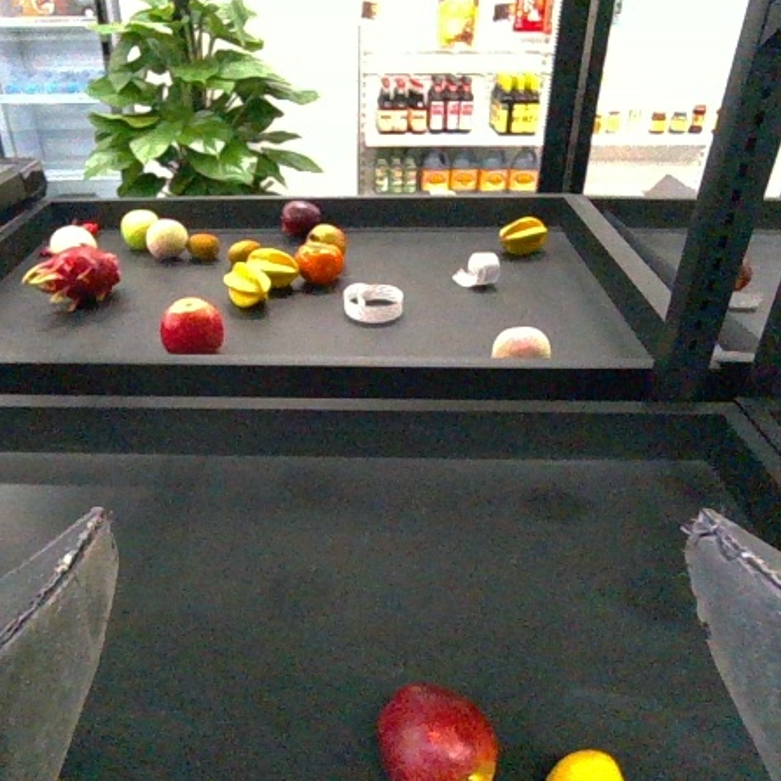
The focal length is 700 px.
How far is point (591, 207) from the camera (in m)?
1.41
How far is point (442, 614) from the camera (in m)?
0.63
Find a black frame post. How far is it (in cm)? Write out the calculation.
Position in the image: (591, 20)
Opposite edges: (555, 63), (601, 70)
Apparent size = sqrt((601 - 555)**2 + (70 - 63)**2) = 47 px
True size ~ 11.2 cm
Depth = focal length * true size / apparent size = 700 * 11.2 / 47 = 166.8 cm
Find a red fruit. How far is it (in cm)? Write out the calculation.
Position in the image: (435, 736)
Opposite edges: (378, 732), (493, 732)
Apparent size = 493 - 378 = 115 px
True size ~ 8.2 cm
Depth = focal length * true size / apparent size = 700 * 8.2 / 115 = 49.9 cm
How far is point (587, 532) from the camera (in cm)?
71.6
